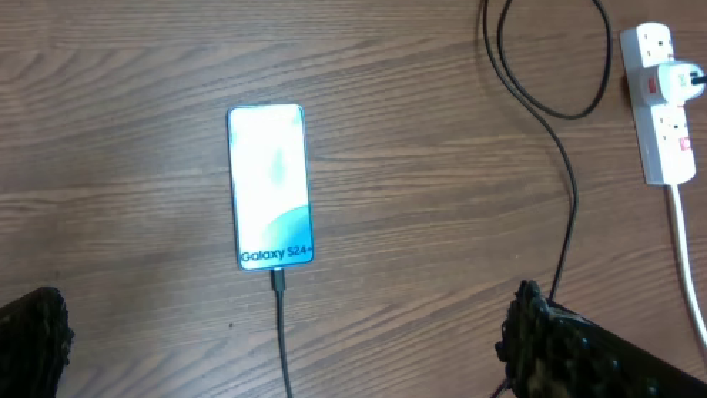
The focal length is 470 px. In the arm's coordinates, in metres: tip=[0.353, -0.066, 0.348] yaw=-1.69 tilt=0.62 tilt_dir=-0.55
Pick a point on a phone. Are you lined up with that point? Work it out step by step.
Phone: at (267, 127)
Where the gripper would land if lowered vertically: (183, 222)
Gap right in the picture ≈ 0.077 m
Gap up in the picture ≈ 0.093 m
Picture right, in the arm's axes = (cos(yaw), sin(yaw)) = (cos(-1.69), sin(-1.69)) = (-0.119, -0.993)
Picture up, in the arm's axes = (-sin(yaw), cos(yaw)) = (0.993, -0.119)
Move = gap right · picture right + gap up · picture up = 0.077 · (-0.119, -0.993) + 0.093 · (0.993, -0.119) = (0.083, -0.088) m
New position = tip + move = (0.353, -0.066) + (0.083, -0.088) = (0.436, -0.154) m
Length of the move = √(0.083² + (-0.088)²) = 0.121 m
Lined up (within 0.02 m)? 0.121 ≥ 0.02, so no
